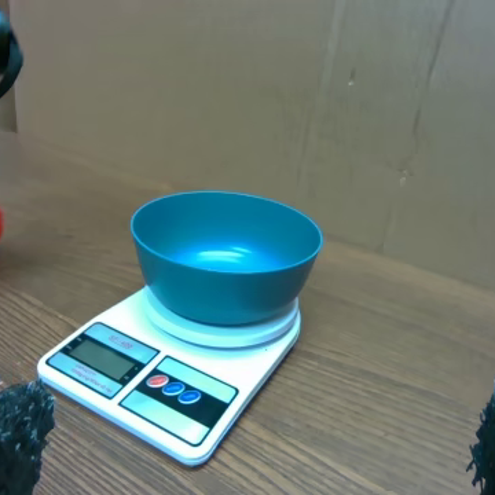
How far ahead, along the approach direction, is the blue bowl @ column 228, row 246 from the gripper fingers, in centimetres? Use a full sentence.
Along where the gripper points, the separation between its tips and the blue bowl @ column 228, row 246 is 35.7 centimetres.

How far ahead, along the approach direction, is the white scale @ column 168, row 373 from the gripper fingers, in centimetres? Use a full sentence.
Along where the gripper points, the separation between its tips and the white scale @ column 168, row 373 is 19.3 centimetres.

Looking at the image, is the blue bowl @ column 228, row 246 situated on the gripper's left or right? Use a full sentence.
Aligning the TCP with the blue bowl @ column 228, row 246 requires a shift to the left.

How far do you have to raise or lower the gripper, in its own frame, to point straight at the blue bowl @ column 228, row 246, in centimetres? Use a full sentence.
For the arm to point straight at the blue bowl @ column 228, row 246, its up/down shift in the gripper's own frame is 12.6 centimetres down.

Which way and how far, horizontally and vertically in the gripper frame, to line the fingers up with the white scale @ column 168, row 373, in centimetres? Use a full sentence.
The in-plane displacement from the gripper axis to the white scale @ column 168, row 373 amounts to 7.8 centimetres left and 15.6 centimetres down.

